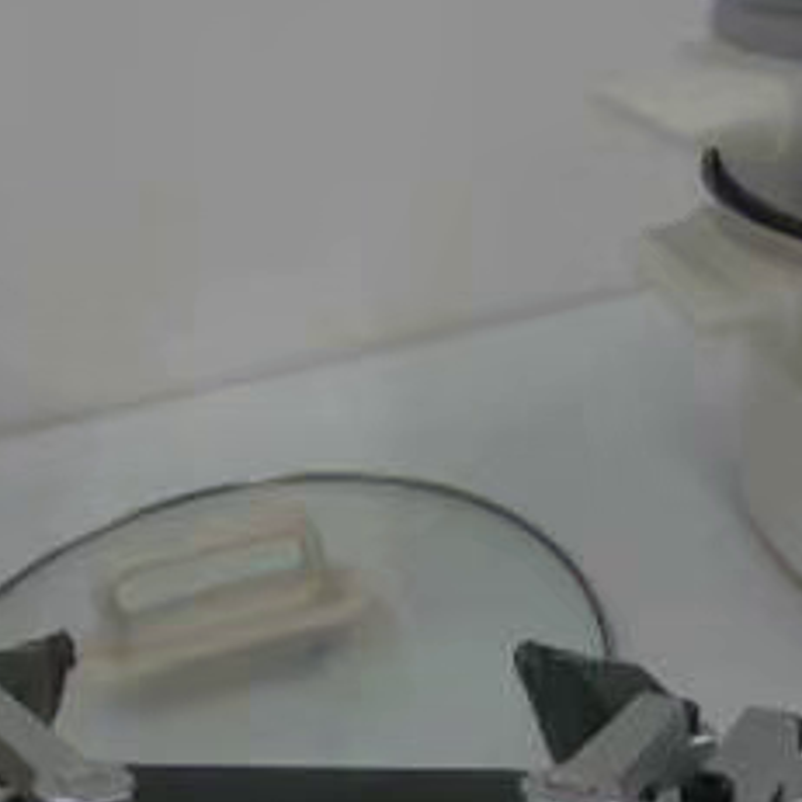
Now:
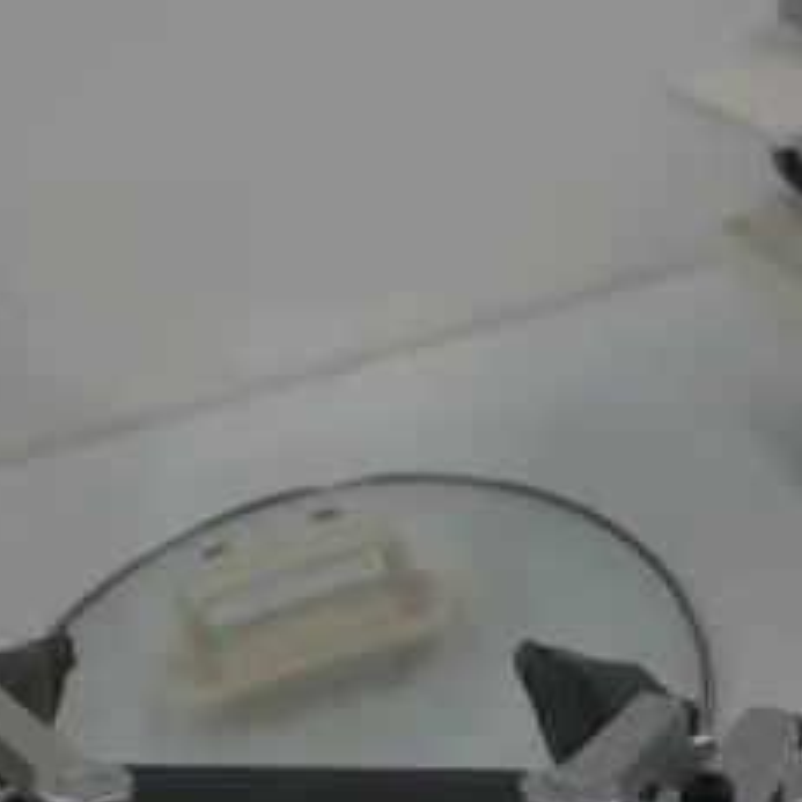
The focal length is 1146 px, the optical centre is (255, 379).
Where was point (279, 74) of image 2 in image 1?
[239, 72]
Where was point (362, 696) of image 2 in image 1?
[275, 684]
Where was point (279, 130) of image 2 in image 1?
[237, 128]
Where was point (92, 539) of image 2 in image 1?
[25, 523]
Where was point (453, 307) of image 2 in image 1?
[402, 314]
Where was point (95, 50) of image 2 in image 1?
[57, 37]
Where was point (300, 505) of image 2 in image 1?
[225, 499]
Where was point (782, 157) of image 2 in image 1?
[708, 164]
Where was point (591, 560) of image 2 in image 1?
[512, 563]
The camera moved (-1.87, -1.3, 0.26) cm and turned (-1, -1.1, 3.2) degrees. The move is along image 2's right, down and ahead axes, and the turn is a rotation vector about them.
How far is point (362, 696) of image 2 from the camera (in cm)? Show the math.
Match in image 1: (275, 684)
Lens distortion: small
Without the rotation = (275, 684) rotated by (1, 1.1, -3.2) degrees = (313, 661)
Parallax in x = 313 − 362 = -49 px
Pixels from centre = 313 − 255 = 58 px
Depth = (focal length × move right − pixels from centre × move ahead) / parallax = (1146 × (-1.87) − 58 × 0.26) / (-49) = (-2143.02 − 15.08) / (-49) = -2158.1 / (-49) = 44.0 cm
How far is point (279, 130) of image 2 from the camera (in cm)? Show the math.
Match in image 1: (237, 128)
Lens distortion: small
Without the rotation = (237, 128) rotated by (1, 1.1, -3.2) degrees = (244, 108)
Parallax in x = 244 − 279 = -35 px
Pixels from centre = 244 − 255 = -11 px
Depth = (focal length × move right − pixels from centre × move ahead) / parallax = (1146 × (-1.87) − (-11) × 0.26) / (-35) = (-2143.02 − (-2.86)) / (-35) = -2140.16 / (-35) = 61.1 cm
